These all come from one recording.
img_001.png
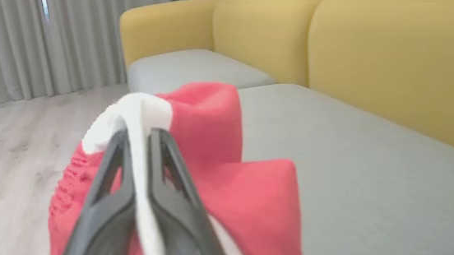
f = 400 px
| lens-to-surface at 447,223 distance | 2.2 ft |
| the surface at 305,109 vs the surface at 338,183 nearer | the surface at 338,183 |
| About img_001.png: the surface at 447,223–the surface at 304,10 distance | 3.6 ft |
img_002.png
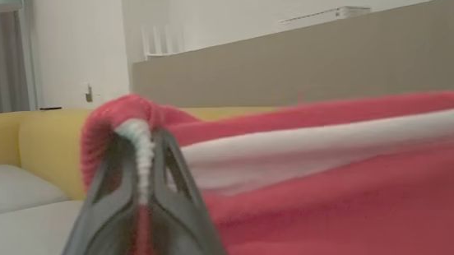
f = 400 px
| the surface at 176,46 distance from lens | 6.3 ft |
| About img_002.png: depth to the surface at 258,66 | 4.2 ft |
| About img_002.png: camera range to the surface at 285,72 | 3.9 ft |
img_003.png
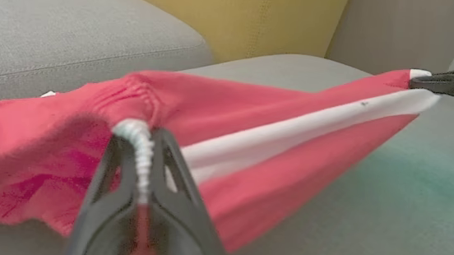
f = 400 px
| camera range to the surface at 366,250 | 0.9 ft |
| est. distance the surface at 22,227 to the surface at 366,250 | 0.7 ft |
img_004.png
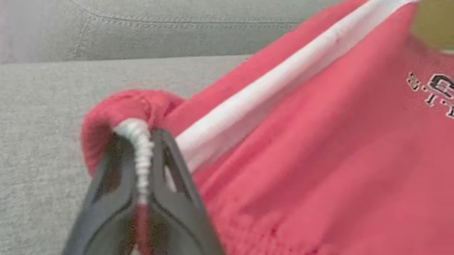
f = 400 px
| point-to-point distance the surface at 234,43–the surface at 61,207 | 1.2 ft |
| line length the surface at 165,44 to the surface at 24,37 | 0.7 ft |
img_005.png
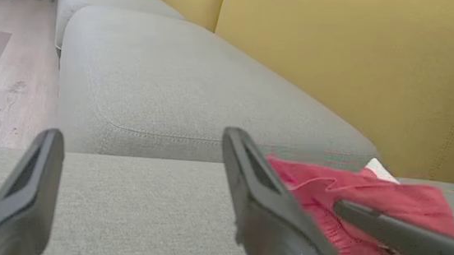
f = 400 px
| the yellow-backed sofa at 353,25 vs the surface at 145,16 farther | the surface at 145,16 |
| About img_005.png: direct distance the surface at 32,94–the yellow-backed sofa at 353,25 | 3.4 ft |
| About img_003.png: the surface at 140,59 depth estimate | 1.9 ft |
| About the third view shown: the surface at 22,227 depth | 0.7 ft |
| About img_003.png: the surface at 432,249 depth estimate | 1.0 ft |
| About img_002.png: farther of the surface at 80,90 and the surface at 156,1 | the surface at 80,90 |
